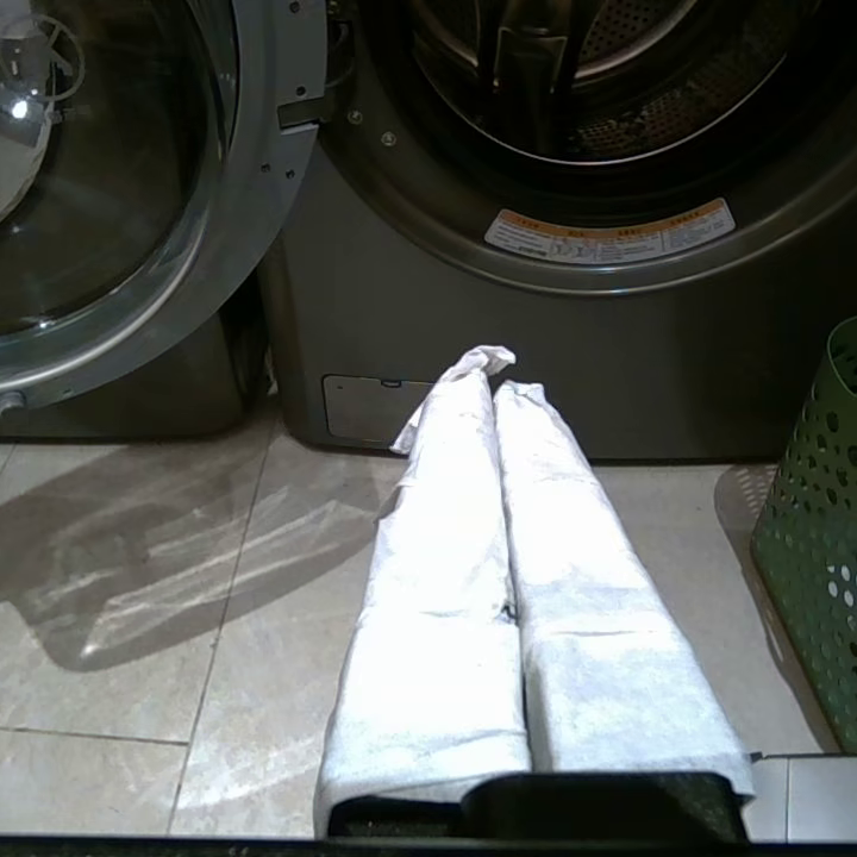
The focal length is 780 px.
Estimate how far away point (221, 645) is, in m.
0.843
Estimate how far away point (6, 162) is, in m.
0.525
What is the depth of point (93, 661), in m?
0.829
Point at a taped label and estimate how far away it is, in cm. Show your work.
Pixel: (569, 245)
Endpoints: (486, 240), (734, 228)
Size in the image = sqrt((734 - 486)^2 + (240 - 228)^2) = 248 px
True size: about 24.2 cm
Depth = focal length * true size / size in the image = 780 * 24.2 / 248 = 76.1 cm
